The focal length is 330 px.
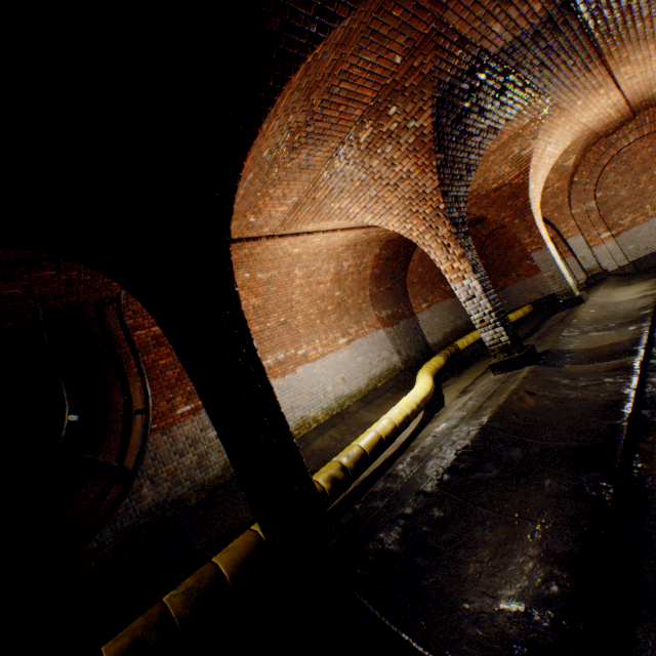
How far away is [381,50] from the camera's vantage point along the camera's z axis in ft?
12.1

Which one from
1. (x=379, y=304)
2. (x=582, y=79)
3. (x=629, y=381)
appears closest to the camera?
(x=629, y=381)

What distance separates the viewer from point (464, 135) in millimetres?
5559

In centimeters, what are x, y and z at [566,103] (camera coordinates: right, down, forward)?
(506, -477, 696)

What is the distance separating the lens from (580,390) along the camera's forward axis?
444 cm

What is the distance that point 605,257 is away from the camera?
1198 cm

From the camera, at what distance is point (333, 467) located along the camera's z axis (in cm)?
450

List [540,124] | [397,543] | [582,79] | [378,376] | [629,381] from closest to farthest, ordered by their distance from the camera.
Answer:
[397,543], [629,381], [582,79], [540,124], [378,376]

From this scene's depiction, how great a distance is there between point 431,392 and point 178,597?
565cm

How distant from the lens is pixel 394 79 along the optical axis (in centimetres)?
415

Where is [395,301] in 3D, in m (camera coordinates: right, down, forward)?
(2.55, -0.99, 12.47)

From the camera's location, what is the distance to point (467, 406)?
5.04 meters

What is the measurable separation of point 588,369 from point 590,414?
159 cm

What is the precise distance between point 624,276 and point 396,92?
11.6m

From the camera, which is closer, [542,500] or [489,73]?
[542,500]

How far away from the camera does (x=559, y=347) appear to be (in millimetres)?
6051

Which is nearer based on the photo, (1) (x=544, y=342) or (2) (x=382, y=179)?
(2) (x=382, y=179)

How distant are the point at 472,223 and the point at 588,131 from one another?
15.5ft

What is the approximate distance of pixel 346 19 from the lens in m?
3.04

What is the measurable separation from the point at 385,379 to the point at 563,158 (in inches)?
368

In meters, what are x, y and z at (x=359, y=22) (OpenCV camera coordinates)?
(0.30, -2.98, 3.20)

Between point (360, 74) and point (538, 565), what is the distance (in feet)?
16.3
